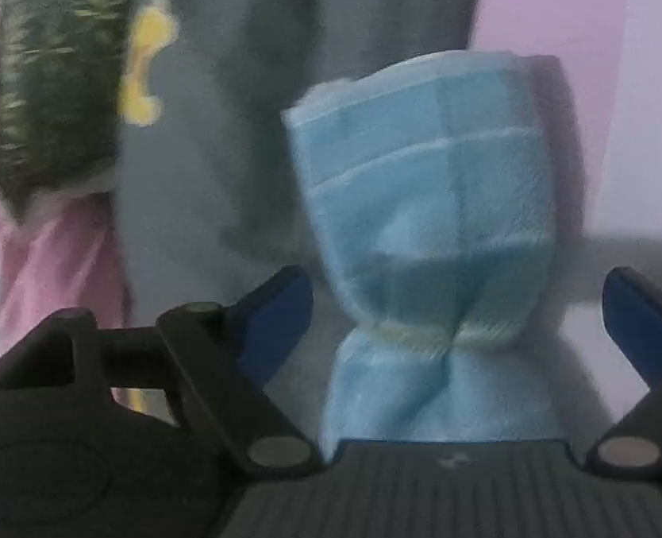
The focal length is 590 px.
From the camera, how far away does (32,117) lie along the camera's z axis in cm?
31.4

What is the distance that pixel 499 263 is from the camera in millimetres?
158

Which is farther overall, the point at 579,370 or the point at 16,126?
the point at 16,126

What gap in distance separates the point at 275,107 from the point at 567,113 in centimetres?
9.7

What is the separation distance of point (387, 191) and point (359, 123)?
0.02 metres

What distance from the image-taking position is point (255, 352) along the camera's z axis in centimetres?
10.6

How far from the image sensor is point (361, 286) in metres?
0.17

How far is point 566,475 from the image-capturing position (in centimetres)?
5.7

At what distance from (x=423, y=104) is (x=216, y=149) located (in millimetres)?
83

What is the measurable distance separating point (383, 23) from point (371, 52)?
1.0 centimetres

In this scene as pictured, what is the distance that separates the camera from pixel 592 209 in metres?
0.16

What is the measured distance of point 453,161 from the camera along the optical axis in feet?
0.50

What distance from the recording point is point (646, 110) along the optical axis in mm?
144

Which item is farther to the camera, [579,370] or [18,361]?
[579,370]

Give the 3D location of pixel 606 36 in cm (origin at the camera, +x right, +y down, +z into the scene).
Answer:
(8.0, -6.7, 15.0)

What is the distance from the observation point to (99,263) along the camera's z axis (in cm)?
36.9

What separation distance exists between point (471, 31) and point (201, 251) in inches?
4.91

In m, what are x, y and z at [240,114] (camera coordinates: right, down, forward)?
(-0.032, -0.051, 0.198)

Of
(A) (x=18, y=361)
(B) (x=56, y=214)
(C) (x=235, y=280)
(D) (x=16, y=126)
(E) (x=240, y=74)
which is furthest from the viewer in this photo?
(B) (x=56, y=214)

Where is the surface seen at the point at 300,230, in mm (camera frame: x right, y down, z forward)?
(-11, -13, 209)

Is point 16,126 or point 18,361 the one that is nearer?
point 18,361

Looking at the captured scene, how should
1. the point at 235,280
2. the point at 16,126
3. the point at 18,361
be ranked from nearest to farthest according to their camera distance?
the point at 18,361 → the point at 235,280 → the point at 16,126

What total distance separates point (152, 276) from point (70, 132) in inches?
5.54
